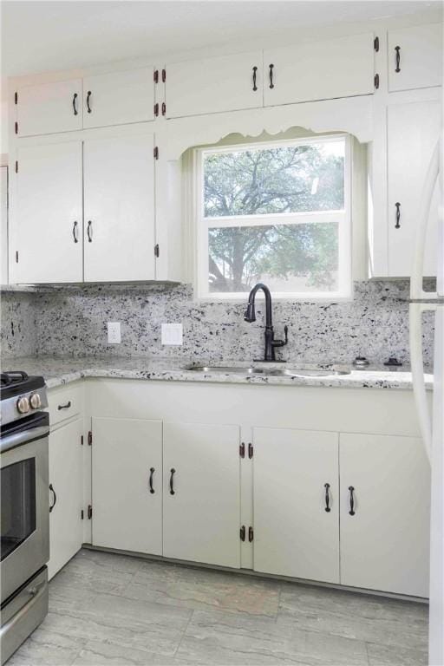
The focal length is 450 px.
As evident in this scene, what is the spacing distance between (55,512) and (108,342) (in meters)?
1.06

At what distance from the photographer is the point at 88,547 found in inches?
87.8

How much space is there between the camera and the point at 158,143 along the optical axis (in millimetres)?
2305

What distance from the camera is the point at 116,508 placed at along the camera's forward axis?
2.16m

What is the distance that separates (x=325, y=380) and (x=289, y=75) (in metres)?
1.44

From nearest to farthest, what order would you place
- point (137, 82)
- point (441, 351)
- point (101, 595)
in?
point (441, 351) < point (101, 595) < point (137, 82)

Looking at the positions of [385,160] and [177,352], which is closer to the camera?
[385,160]

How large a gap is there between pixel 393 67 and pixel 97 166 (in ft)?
4.96

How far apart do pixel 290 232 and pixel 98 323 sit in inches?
49.8

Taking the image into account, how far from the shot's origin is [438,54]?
6.36ft

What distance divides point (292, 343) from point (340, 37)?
4.82 ft

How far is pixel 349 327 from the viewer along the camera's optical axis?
236 cm

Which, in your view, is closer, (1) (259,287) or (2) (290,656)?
(2) (290,656)

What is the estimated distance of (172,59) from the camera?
7.40 feet

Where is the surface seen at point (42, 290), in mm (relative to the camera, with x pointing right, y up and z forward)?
(-1135, 267, 2844)

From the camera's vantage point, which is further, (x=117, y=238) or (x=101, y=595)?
(x=117, y=238)

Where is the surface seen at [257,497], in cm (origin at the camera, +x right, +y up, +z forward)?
(16, -72, 197)

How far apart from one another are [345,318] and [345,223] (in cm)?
51

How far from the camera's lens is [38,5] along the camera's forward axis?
189cm

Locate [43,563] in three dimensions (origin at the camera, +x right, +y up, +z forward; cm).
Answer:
(-68, -88, 171)

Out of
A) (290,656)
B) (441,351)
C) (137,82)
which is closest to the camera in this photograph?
(441,351)

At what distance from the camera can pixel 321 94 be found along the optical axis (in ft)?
6.83

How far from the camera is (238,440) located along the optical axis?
1992 mm
